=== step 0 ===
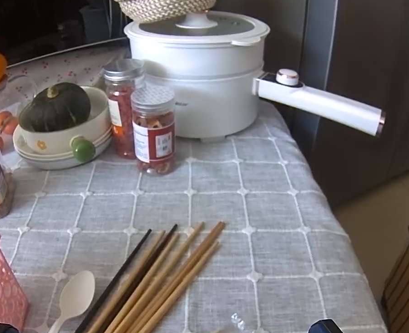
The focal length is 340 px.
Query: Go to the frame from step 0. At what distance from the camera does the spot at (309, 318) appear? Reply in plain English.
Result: It's roughly 30.9 cm from the lens.
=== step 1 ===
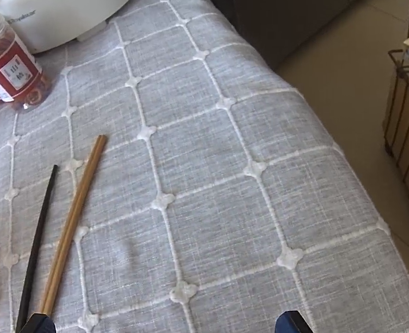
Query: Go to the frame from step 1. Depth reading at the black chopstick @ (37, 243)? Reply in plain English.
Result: The depth is 25.1 cm.
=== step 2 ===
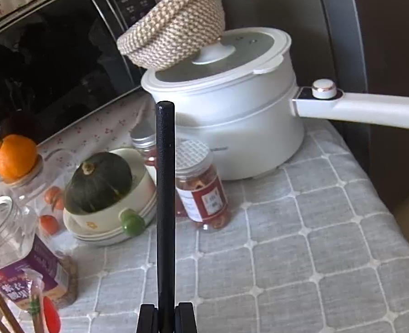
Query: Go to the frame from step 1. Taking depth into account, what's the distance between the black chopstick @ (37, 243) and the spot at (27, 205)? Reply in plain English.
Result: They're about 4.5 cm apart.
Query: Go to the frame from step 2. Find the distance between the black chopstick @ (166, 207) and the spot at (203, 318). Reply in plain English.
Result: My estimate is 30.9 cm.
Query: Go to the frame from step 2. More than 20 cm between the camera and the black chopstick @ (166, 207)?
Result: Nope.
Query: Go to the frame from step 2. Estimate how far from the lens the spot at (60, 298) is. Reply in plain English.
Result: About 41.7 cm.
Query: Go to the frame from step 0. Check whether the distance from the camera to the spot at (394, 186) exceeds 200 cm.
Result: Nope.
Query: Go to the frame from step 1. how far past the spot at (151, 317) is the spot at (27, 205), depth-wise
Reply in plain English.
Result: Close to 7.6 cm.
